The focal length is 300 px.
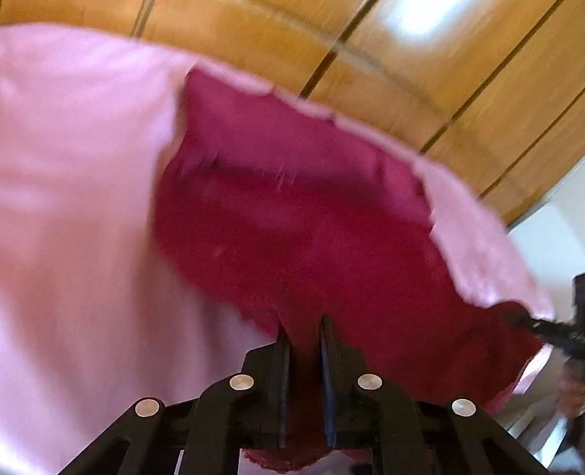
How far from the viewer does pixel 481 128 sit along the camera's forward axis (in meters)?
0.738

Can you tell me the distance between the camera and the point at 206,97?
0.346 meters

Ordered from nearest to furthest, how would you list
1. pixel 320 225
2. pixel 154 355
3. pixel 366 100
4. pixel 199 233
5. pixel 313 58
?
pixel 154 355 → pixel 199 233 → pixel 320 225 → pixel 313 58 → pixel 366 100

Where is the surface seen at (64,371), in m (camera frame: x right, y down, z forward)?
(-0.131, 0.073, 0.125)

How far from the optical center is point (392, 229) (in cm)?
37.0

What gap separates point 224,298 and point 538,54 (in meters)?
0.972

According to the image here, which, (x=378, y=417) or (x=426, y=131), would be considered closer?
(x=378, y=417)

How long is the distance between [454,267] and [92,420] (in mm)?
479

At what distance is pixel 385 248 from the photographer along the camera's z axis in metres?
0.330

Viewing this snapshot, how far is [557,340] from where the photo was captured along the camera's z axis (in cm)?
25.1

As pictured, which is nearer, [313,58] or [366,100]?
[313,58]

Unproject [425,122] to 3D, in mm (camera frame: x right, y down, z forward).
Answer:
(345, -310, 717)

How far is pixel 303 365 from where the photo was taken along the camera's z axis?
96 millimetres

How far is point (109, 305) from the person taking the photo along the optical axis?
6.48 inches

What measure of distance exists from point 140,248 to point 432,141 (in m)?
0.803

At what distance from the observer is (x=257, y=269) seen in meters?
0.228

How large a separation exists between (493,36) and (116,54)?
2.644 feet

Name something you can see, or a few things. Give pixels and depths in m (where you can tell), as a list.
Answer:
- dark red garment (295, 225): 0.280 m
- pink sheet (33, 216)
